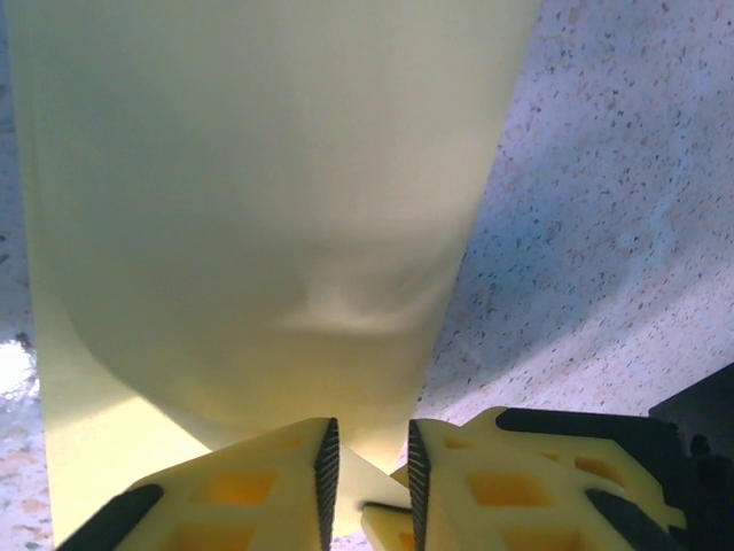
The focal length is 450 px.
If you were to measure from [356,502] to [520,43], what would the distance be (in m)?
0.12

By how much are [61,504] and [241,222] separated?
7.5 centimetres

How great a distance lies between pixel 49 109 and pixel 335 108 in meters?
0.05

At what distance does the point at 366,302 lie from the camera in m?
0.12

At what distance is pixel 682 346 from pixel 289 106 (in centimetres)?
27.5

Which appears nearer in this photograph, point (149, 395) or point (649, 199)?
point (149, 395)

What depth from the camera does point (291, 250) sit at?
0.10 metres

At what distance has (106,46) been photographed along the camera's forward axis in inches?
2.75

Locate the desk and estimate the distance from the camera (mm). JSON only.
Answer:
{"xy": [619, 230], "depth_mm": 171}

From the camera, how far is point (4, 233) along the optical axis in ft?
0.24

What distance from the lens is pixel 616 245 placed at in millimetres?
174

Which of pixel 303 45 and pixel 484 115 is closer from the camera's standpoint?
pixel 303 45

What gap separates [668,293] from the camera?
21.8 centimetres

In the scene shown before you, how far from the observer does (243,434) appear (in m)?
0.12

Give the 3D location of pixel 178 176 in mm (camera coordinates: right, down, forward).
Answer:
(-35, -18, 83)

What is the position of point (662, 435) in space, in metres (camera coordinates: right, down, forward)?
(0.065, 0.036, 0.098)

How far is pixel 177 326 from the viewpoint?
9.5cm
